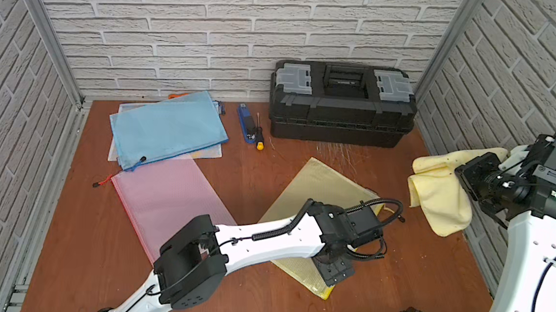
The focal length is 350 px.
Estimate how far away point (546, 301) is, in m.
0.405
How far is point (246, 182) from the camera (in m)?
1.024
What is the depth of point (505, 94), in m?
0.864
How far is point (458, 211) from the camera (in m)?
0.723
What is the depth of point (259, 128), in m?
1.140
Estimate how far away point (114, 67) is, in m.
1.164
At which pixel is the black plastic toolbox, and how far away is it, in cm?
(349, 103), 99.8 cm
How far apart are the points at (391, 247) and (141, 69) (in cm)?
91.2
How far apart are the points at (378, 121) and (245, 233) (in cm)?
64.1
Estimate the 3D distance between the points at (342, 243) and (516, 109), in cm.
60.2
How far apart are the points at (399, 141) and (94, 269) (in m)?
0.939
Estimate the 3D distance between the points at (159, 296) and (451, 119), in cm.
98.2
